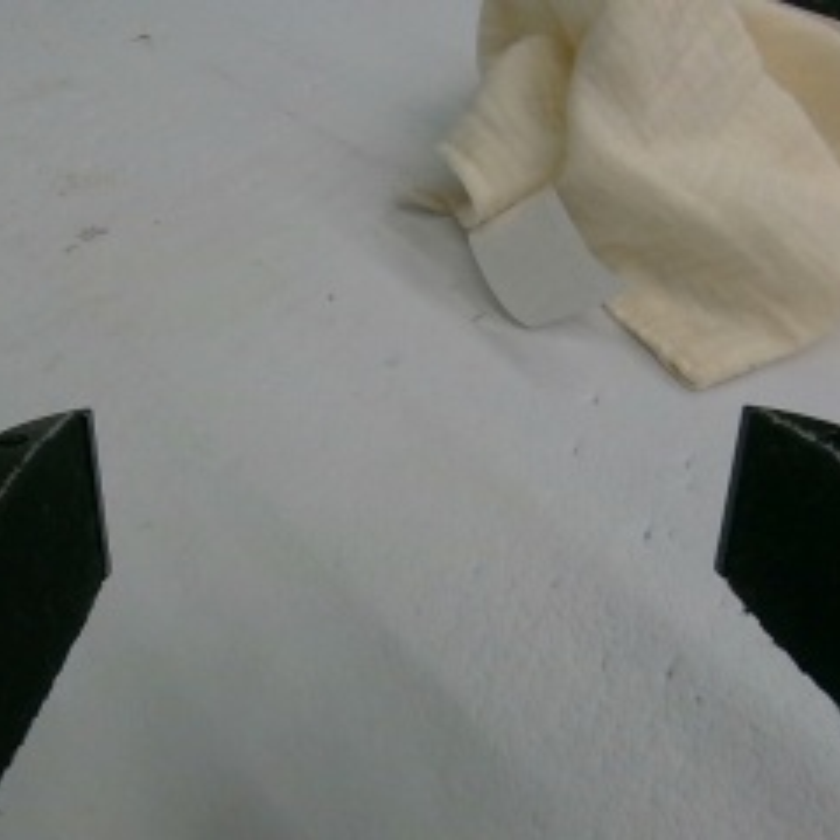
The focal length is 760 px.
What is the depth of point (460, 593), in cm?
16.6
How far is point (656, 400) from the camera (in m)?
0.204
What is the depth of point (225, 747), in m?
0.144
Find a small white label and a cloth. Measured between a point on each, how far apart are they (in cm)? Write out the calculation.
Small white label: at (551, 281), depth ≈ 21.4 cm
Cloth: at (757, 159), depth ≈ 21.9 cm
Difference across the image ≈ 7.2 cm
Depth difference = 21.9 - 21.4 = 0.5 cm
Total distance = √(difference across the image² + depth difference²) = √(7.2² + 0.5²) = 7.2 cm
